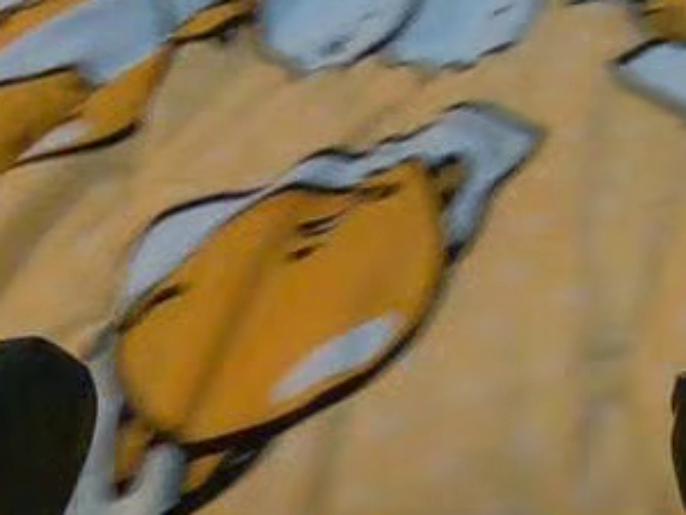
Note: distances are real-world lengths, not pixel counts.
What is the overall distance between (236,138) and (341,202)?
0.083 metres

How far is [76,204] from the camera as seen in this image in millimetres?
426

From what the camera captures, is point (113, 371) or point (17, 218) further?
point (17, 218)

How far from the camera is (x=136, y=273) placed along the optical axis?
38.2 cm

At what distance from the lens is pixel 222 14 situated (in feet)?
1.737

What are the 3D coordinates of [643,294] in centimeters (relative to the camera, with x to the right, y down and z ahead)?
(10.6, 1.3, 33.4)

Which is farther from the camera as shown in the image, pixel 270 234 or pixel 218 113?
pixel 218 113

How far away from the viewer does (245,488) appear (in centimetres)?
30.1

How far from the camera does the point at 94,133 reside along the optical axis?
45.4 centimetres

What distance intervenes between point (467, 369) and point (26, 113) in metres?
0.276

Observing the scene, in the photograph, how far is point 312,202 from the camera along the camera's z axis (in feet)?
1.284

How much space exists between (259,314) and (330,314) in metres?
0.027

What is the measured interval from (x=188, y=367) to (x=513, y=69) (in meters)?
0.224

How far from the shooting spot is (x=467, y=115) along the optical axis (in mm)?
430

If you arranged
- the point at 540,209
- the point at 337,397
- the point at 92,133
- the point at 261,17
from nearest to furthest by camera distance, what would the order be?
1. the point at 337,397
2. the point at 540,209
3. the point at 92,133
4. the point at 261,17

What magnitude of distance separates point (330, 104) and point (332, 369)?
0.177 meters

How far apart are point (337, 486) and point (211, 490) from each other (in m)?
0.042

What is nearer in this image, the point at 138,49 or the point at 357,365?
the point at 357,365

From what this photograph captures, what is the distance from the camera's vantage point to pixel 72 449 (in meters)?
0.097

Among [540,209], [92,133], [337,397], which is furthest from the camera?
[92,133]

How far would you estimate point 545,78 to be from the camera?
1.468 ft

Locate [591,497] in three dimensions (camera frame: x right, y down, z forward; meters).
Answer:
(0.080, 0.078, 0.300)

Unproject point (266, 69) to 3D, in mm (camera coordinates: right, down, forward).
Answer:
(-40, -97, 499)
